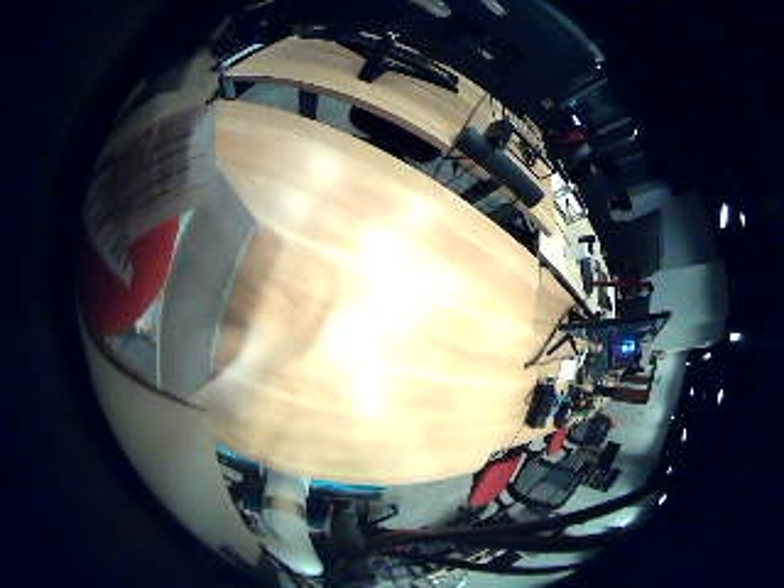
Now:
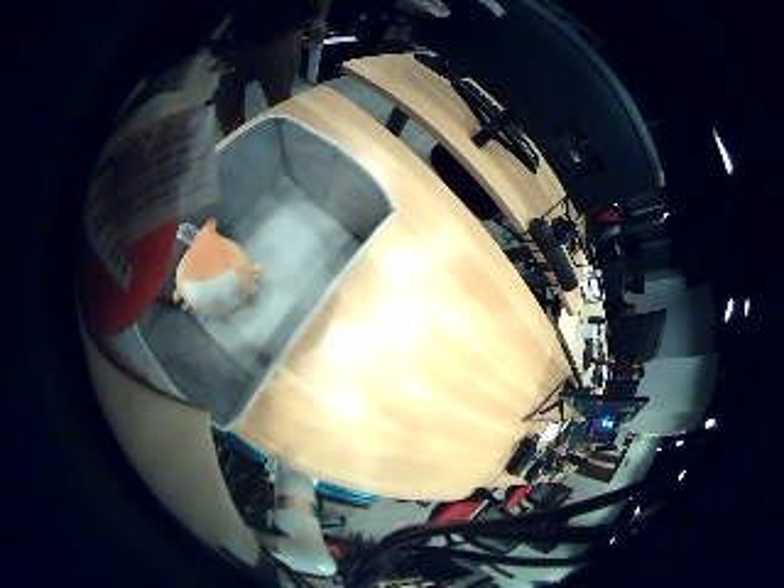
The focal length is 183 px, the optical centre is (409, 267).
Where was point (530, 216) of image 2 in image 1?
[457, 133]
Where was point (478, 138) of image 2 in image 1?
[365, 74]
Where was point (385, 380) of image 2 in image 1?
[315, 358]
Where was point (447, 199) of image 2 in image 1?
[344, 144]
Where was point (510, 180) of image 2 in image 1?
[421, 103]
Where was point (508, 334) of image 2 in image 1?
[467, 272]
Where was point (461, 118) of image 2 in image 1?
[349, 65]
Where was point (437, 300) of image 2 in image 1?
[351, 253]
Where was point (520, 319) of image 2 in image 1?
[481, 252]
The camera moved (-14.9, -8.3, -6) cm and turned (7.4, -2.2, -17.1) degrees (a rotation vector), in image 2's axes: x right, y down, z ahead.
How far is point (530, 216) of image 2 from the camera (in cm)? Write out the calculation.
Match in image 1: (457, 133)
Lens distortion: too large to triangulate
Estimated depth: about 49.8 cm
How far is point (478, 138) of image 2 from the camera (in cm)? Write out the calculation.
Match in image 1: (365, 74)
Lens distortion: too large to triangulate
Estimated depth: about 42.2 cm
